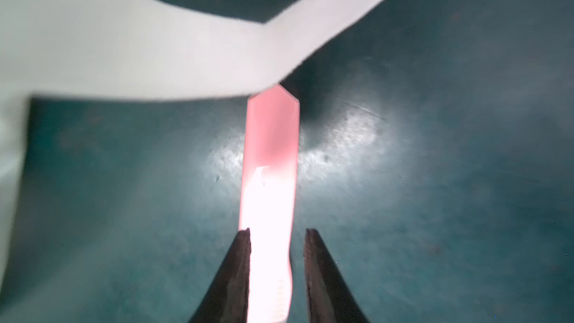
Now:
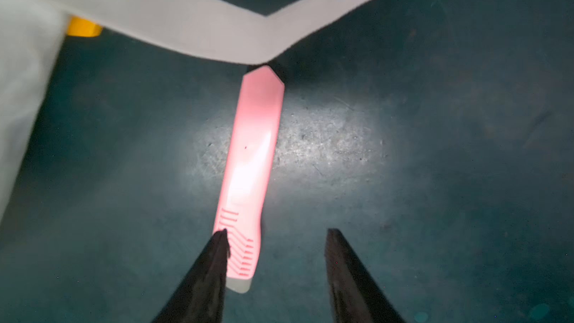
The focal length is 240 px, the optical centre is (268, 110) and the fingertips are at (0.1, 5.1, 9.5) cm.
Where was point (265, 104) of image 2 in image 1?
[278, 127]
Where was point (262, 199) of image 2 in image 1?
[288, 234]
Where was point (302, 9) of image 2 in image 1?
[312, 8]
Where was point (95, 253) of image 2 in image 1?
[111, 302]
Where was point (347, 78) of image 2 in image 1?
[376, 83]
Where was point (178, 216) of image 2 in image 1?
[193, 258]
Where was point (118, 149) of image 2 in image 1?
[117, 193]
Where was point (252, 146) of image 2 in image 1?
[268, 178]
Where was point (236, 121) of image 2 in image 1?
[245, 151]
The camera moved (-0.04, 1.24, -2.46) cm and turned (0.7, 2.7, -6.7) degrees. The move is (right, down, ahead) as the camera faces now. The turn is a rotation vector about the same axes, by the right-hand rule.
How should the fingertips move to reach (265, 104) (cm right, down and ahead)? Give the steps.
In image 1: (278, 127)
Lens distortion: small
With the camera's turn undone = (278, 127) rotated by (-0.7, -2.7, 6.7) degrees = (264, 130)
Disparity in y = 130 - 104 = 26 px
Pixels from centre = 130 - 110 = 20 px
Depth = (focal length * move down - pixels from centre * move ahead) / disparity = (240 * 1.24 - 20 * (-2.46)) / 26 = (297.6 - (-49.2)) / 26 = 346.8 / 26 = 13.3 cm
Right of the camera = (x - centre x) * depth / focal length = (265 - 268) * 13.3 / 240 = -0.2 cm
Down from the camera = (y - centre y) * depth / focal length = (104 - 110) * 13.3 / 240 = -0.3 cm
Offset = (right, down, depth) - fingertips = (-0.2, -0.3, 13.3) - (0.1, 5.1, 9.5) = (-0.3, -5.4, 3.8) cm
Is that point where the fingertips would close? no
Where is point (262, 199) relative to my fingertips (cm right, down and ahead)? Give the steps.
In image 1: (288, 234)
Lens distortion: small
With the camera's turn undone = (288, 234) rotated by (-0.7, -2.7, 6.7) degrees = (262, 238)
Disparity in y = 238 - 199 = 39 px
Pixels from centre = 238 - 110 = 128 px
Depth = (focal length * move down - pixels from centre * move ahead) / disparity = (240 * 1.24 - 128 * (-2.46)) / 39 = (297.6 - (-314.88)) / 39 = 612.48 / 39 = 15.7 cm
Right of the camera: about -0.4 cm
Down from the camera: about 5.4 cm
Offset = (right, down, depth) - fingertips = (-0.4, 5.4, 15.7) - (0.1, 5.1, 9.5) = (-0.5, 0.3, 6.2) cm
Is that point where the fingertips would close? no
